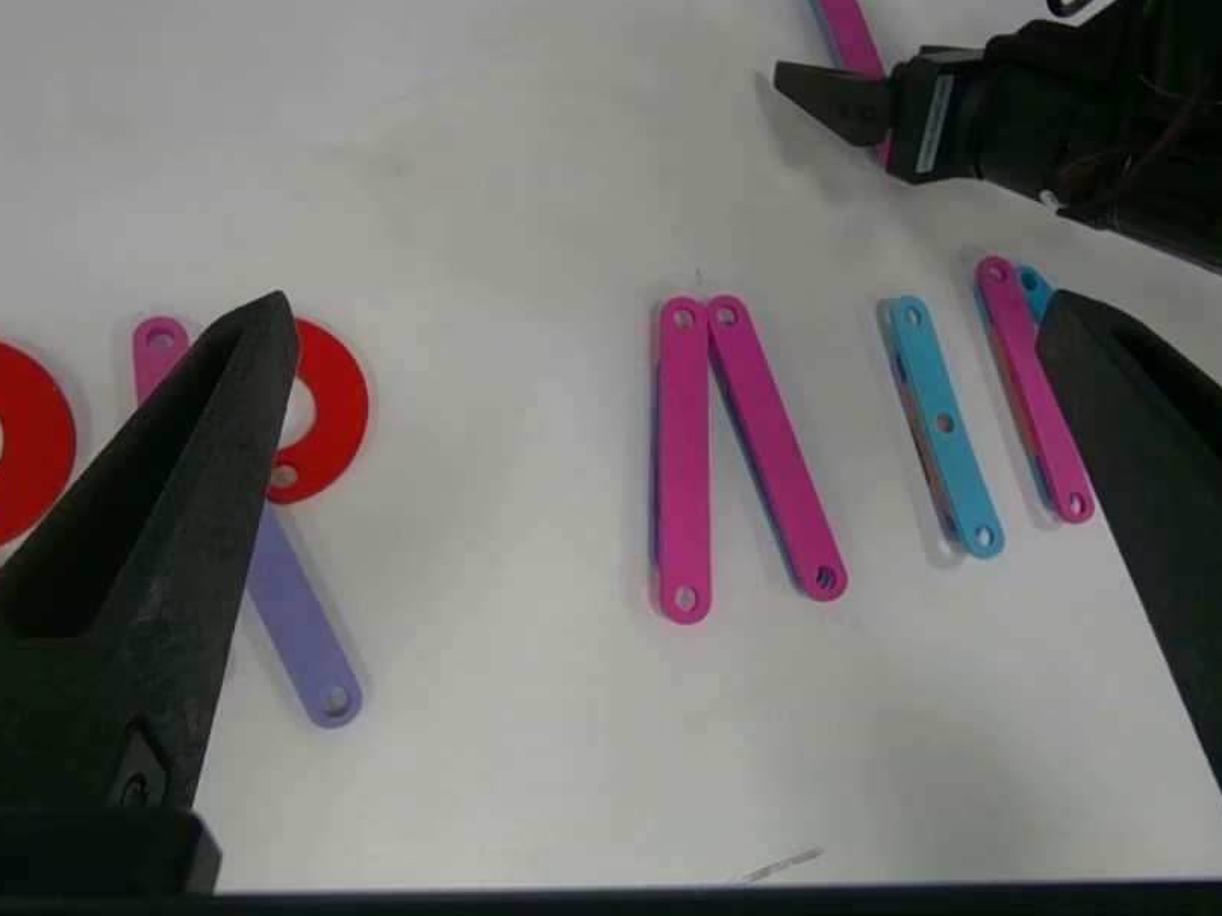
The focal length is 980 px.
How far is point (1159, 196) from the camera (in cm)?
35.2
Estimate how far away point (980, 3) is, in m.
0.539
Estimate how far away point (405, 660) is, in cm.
33.0
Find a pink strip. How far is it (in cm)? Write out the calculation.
Pixel: (782, 471)
Endpoints: (716, 299), (829, 599)
Size in pixels = sqrt((829 - 716)**2 + (599 - 299)**2) = 321 px
True size ~ 12.8 cm
Depth = focal length * true size / size in pixels = 980 * 12.8 / 321 = 39.1 cm
